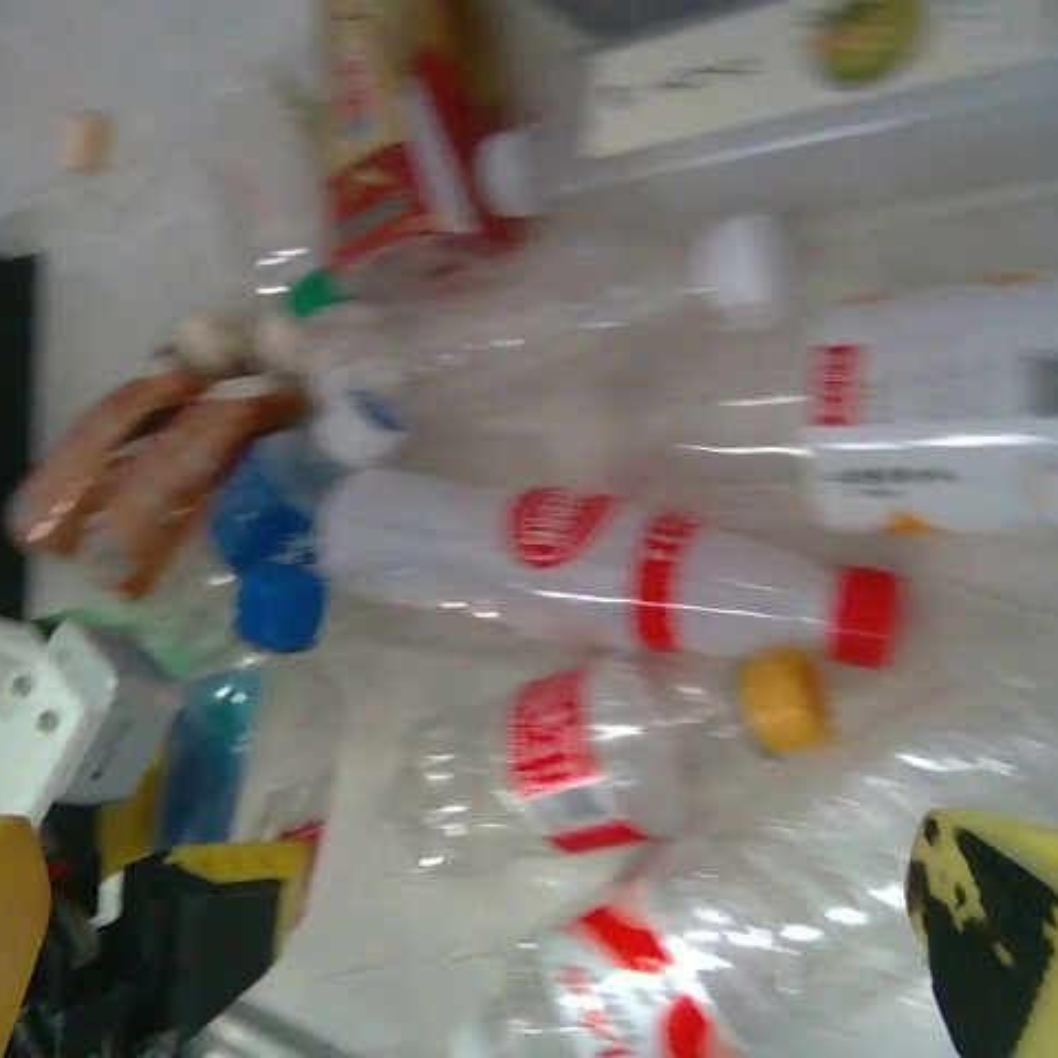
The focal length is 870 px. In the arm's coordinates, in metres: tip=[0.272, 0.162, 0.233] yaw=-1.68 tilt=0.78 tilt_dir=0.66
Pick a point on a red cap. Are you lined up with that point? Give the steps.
Red cap: pixel (865, 618)
Spot straight below the gripper: (873, 680)
Offset right in the image ~ 0.004 m
Offset up in the image ~ 0.021 m
Image right, in the arm's axes = (cos(yaw), sin(yaw)) = (cos(-1.68), sin(-1.68)) = (-0.109, -0.994)
Image up, in the arm's axes = (-sin(yaw), cos(yaw)) = (0.994, -0.109)
Move = offset right * image right + offset up * image up = 0.004 * (-0.109, -0.994) + 0.021 * (0.994, -0.109) = (0.020, -0.006) m
Goal = tip + move = (0.272, 0.162) + (0.020, -0.006) = (0.292, 0.156) m
Length of the move = sqrt(0.020**2 + (-0.006)**2) = 0.021 m
Lined up (within 0.02 m)? 0.021 >= 0.02, so no
